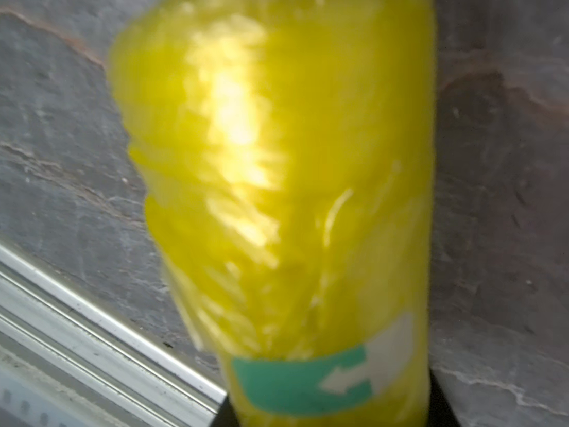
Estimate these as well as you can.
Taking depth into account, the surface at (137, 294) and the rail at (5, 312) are 0.08 metres apart.
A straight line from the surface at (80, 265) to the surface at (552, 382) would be 0.17 metres long.
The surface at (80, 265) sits 0.15 metres from the camera.
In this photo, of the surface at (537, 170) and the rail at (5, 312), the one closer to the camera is the surface at (537, 170).
